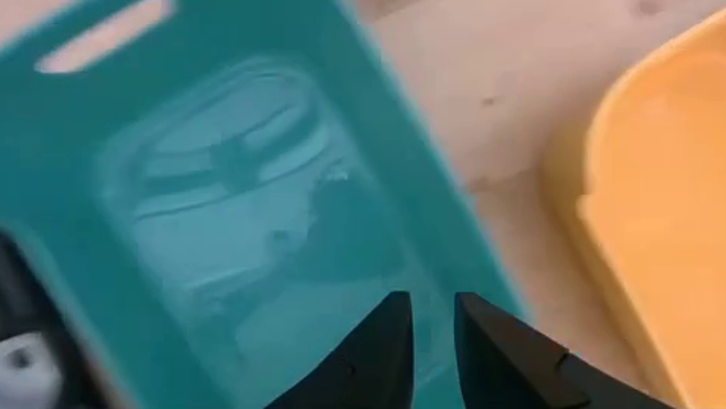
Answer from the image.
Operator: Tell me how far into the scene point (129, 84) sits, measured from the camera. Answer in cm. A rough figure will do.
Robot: Close to 21 cm.
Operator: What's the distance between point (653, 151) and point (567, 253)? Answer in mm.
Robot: Approximately 67 mm.
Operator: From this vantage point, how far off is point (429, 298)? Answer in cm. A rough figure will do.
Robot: Approximately 23 cm.
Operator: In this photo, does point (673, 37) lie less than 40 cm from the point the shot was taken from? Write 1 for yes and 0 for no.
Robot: 1
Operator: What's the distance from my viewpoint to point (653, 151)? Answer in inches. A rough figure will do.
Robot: Maybe 9 in.
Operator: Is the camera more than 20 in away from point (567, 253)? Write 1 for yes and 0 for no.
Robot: 0
